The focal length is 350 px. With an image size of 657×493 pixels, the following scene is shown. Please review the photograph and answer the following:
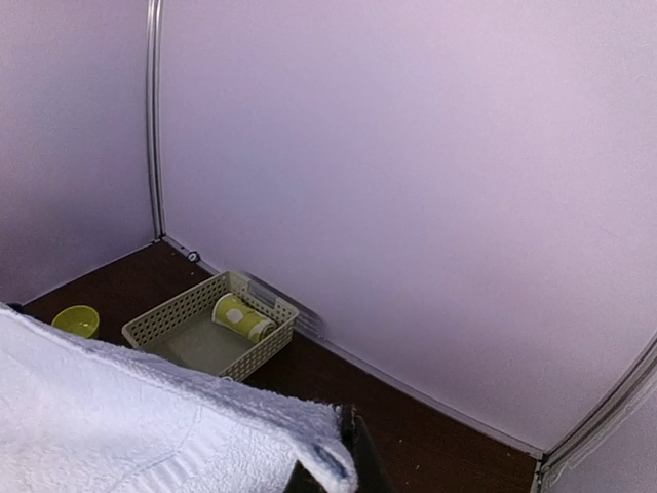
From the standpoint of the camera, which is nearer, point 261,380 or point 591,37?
point 591,37

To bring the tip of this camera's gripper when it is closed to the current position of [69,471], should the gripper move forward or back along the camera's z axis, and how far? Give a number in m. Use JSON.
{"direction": "forward", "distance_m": 0.061}

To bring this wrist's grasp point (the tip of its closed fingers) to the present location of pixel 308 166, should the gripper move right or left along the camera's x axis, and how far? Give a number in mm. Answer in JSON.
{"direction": "left", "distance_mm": 46}

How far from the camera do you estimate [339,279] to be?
665 millimetres

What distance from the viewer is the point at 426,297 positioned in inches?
22.46

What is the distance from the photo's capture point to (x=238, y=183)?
2.401 feet

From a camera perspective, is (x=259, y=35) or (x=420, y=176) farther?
(x=259, y=35)

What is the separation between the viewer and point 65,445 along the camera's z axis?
0.162 meters

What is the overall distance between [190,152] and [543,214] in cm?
76.7

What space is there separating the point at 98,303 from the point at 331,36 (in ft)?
2.478

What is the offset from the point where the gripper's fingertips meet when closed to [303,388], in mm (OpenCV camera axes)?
(-58, 215, 520)

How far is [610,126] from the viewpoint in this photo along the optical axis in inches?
12.83

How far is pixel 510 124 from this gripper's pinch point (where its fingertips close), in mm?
444

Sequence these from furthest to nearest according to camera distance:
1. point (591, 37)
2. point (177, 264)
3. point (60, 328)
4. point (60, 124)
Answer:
point (177, 264), point (60, 124), point (60, 328), point (591, 37)

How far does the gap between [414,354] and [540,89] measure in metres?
0.498

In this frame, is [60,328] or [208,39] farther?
[208,39]

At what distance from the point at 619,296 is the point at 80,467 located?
631mm

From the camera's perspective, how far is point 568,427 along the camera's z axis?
484 millimetres

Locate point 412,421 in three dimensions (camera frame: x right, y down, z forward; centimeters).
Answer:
(14.5, 32.7, 57.6)

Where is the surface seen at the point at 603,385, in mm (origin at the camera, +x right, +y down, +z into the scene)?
(450, 236, 426)

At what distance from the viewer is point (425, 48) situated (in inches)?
16.84

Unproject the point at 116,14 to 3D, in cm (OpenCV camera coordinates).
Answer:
(-52.5, -55.5, 59.9)

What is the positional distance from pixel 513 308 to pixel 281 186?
18.55 inches

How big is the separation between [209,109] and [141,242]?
509mm

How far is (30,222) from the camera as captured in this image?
24.61 inches

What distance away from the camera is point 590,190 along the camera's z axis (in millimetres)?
368

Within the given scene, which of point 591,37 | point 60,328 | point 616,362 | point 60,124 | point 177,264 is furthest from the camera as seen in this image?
point 177,264
